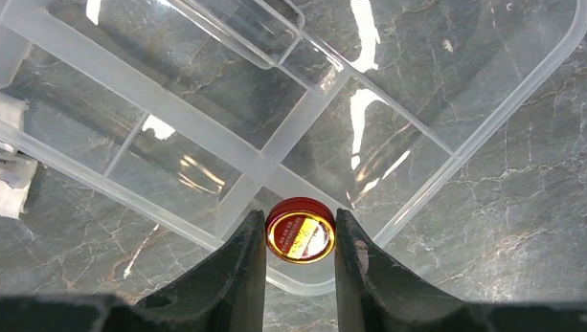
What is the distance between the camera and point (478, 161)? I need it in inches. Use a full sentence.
From the lens, point (478, 161) is about 7.2 inches away.
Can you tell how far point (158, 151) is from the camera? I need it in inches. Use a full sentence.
From where the picture was taken, point (158, 151) is about 6.5 inches away.
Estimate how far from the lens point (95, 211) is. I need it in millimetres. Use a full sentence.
From the viewpoint of this photo, point (95, 211) is 175 millimetres away.
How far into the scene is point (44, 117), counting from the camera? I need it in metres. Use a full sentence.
From where the picture was taken, point (44, 117) is about 0.156 metres away.
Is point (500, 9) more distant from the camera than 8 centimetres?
yep
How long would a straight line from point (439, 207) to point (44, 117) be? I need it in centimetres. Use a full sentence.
Point (44, 117) lies at a distance from point (439, 207) of about 16.9 centimetres.
